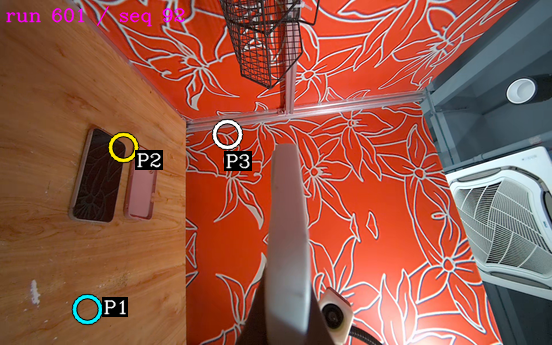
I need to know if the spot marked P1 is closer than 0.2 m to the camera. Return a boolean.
false

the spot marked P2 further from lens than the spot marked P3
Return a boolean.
false

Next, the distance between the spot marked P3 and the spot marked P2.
Taking depth into account, the spot marked P3 and the spot marked P2 are 0.414 m apart.

